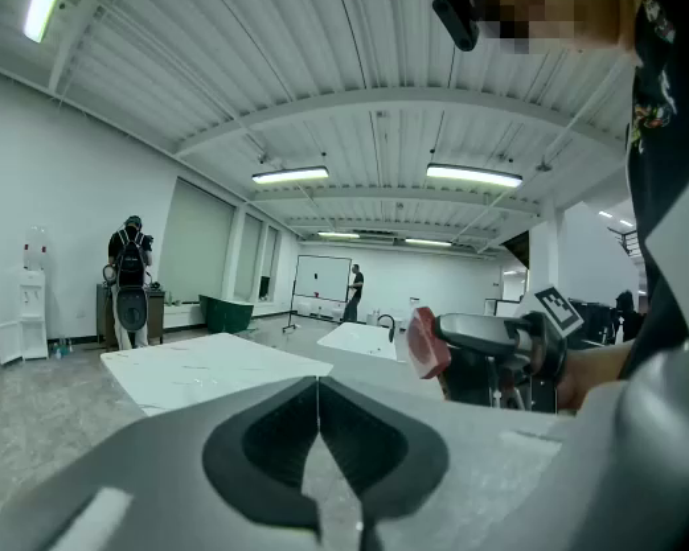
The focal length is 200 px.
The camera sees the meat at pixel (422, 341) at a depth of 0.20 m.
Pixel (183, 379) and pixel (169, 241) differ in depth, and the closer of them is pixel (183, 379).
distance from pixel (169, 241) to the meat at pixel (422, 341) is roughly 3.76 m
